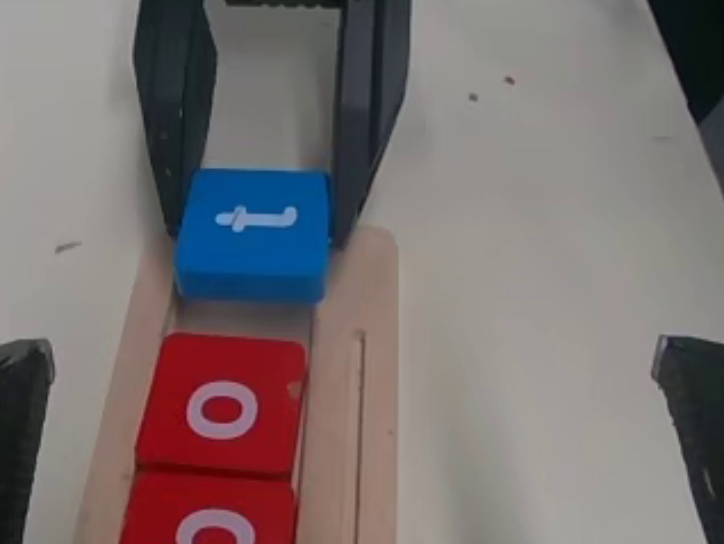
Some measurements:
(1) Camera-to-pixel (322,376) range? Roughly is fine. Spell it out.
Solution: nineteen centimetres
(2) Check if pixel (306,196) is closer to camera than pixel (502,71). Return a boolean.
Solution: true
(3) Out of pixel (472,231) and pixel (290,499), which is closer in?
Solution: pixel (290,499)
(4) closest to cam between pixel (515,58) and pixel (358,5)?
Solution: pixel (358,5)
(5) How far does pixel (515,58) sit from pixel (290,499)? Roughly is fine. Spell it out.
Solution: sixteen centimetres
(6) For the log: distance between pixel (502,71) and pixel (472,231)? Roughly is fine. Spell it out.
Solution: six centimetres
